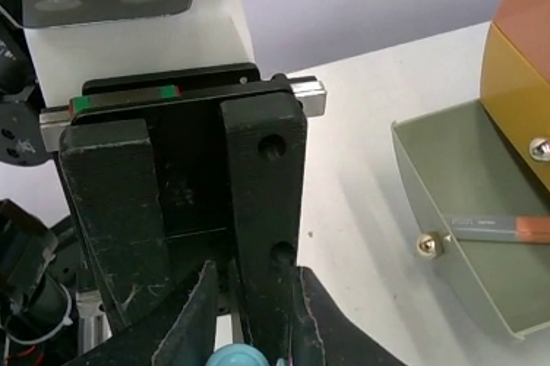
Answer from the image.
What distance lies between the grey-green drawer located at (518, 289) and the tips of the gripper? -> That's about 38.8 cm.
